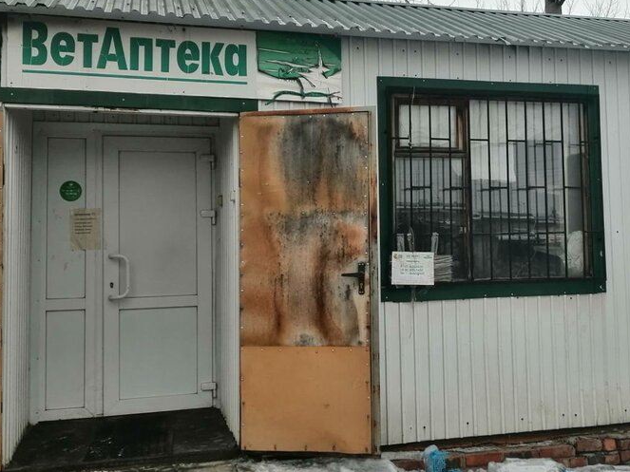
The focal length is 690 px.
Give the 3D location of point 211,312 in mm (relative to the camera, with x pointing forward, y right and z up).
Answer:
(5629, -807, -602)

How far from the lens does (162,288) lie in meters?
5.55

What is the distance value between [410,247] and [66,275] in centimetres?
257

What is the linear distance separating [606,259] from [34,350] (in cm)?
434

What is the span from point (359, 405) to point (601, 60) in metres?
3.27

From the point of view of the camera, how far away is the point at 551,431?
517 centimetres

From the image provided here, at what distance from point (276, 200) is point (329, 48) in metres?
1.17

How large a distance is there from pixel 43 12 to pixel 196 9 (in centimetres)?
97

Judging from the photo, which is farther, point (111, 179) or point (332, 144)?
point (111, 179)

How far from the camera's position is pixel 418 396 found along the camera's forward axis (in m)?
4.96

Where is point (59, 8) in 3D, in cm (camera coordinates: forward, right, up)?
(431, -154, 138)

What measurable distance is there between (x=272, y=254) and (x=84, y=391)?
1.90m

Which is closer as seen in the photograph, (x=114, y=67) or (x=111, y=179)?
(x=114, y=67)

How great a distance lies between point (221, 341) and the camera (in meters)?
5.35

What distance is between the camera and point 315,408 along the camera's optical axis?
458 centimetres

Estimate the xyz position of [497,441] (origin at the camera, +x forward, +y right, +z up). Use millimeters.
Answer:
(5106, 1349, -1515)

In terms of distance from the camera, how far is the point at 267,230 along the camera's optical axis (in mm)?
4603

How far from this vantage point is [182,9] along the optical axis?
4.69m

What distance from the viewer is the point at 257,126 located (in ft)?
15.1

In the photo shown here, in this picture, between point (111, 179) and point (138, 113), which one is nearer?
point (138, 113)

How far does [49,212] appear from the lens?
538cm
